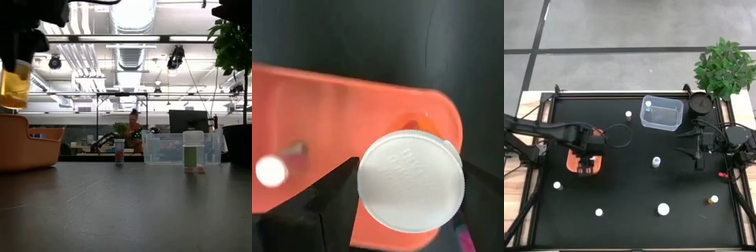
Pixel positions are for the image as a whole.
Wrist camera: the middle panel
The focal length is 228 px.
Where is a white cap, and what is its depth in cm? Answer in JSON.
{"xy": [411, 180], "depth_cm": 10.6}
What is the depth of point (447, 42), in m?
0.234
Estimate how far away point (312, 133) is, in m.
0.265
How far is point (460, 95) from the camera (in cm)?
24.7
